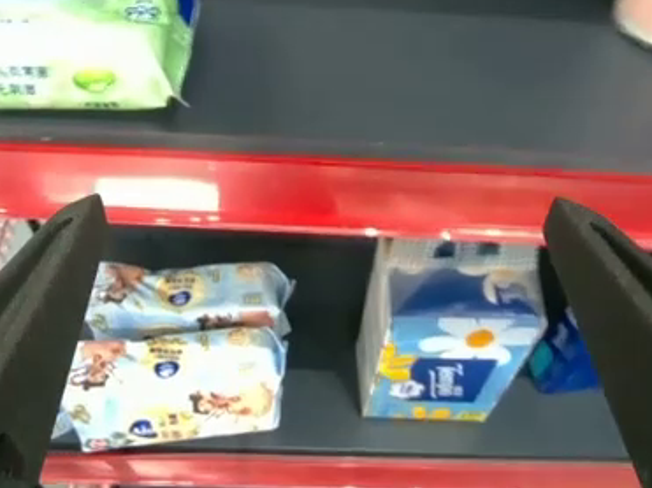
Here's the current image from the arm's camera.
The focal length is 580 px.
* **depth reading for the spot at pixel (x=452, y=209):** 30.1 cm.
* **depth reading for the spot at pixel (x=503, y=339):** 53.8 cm.
* **depth reading for the spot at pixel (x=294, y=473):** 62.7 cm.
* **depth reading for the spot at pixel (x=113, y=125):** 29.1 cm.
* **depth reading for the spot at pixel (x=584, y=23):** 40.3 cm.
